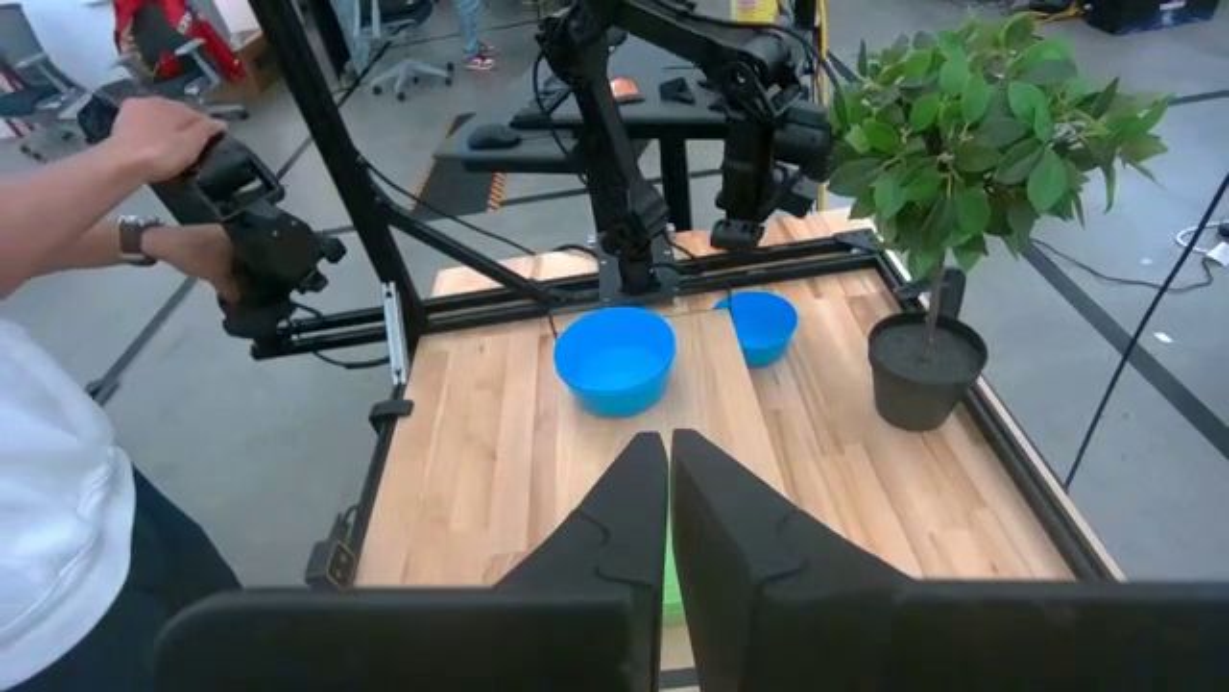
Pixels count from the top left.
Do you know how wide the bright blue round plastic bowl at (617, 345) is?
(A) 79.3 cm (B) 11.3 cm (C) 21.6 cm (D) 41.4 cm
(B)
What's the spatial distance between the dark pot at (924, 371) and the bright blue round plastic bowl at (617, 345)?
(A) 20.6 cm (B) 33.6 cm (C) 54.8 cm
(B)
